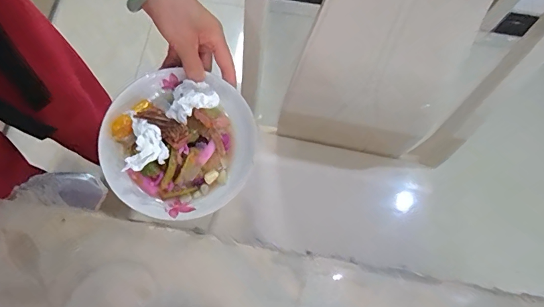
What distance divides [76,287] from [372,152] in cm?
56.5

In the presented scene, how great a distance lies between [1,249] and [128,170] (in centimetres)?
14.3

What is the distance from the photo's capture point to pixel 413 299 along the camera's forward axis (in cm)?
38.8

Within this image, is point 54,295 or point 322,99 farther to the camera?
point 322,99

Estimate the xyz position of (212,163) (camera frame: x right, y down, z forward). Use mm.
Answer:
(-68, 12, 448)

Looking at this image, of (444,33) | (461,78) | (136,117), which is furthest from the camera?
(461,78)

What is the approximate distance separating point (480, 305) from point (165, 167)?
0.338 metres

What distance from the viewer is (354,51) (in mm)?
520

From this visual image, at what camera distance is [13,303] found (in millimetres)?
360

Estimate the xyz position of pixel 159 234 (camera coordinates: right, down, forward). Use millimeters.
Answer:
(-114, 81, 393)

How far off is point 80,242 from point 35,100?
251 mm

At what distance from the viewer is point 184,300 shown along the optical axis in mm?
370

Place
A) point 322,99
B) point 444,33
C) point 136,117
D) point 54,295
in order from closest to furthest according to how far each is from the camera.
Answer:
point 54,295
point 136,117
point 444,33
point 322,99

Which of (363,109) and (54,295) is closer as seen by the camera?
(54,295)

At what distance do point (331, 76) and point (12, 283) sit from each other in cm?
44.8

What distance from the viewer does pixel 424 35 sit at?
488mm

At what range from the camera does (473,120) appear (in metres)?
0.908

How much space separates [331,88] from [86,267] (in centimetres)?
39.6

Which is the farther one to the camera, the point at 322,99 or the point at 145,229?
the point at 322,99

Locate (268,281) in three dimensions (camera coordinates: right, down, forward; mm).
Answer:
(-4, 121, 377)

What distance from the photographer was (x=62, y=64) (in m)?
0.652

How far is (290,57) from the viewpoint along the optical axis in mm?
1418

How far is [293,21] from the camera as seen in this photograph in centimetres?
137.4
